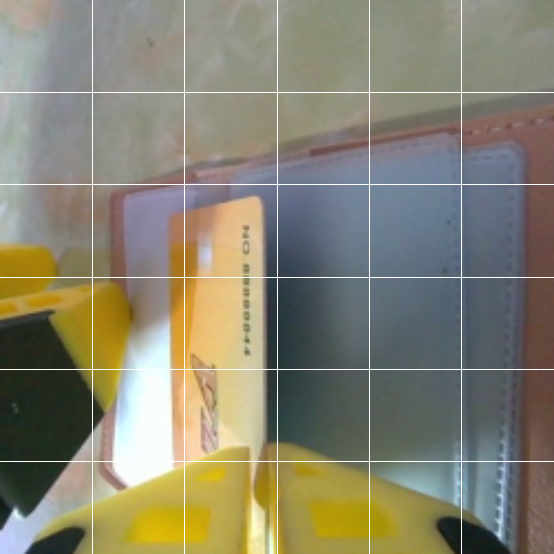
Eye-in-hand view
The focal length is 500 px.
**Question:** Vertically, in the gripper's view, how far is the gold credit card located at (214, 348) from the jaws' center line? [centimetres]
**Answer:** 1.0 up

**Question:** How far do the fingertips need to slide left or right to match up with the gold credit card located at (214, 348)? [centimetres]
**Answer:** 1.0 to the left

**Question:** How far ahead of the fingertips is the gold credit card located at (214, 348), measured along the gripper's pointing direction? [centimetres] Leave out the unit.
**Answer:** 2.5

